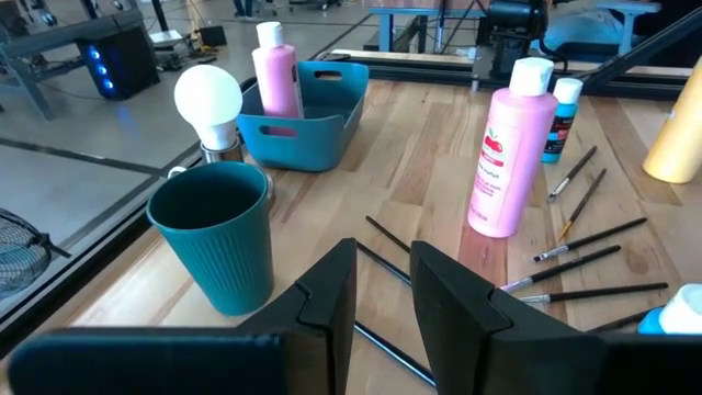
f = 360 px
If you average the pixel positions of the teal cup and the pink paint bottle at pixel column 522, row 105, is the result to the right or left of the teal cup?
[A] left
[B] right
[B]
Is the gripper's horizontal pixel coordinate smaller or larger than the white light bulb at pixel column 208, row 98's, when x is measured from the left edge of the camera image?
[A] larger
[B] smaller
[A]
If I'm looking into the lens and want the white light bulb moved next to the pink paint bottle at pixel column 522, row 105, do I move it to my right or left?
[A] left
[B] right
[A]
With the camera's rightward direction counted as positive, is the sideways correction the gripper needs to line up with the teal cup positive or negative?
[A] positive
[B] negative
[B]
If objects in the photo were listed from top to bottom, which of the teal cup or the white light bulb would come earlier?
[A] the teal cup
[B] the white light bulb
[B]
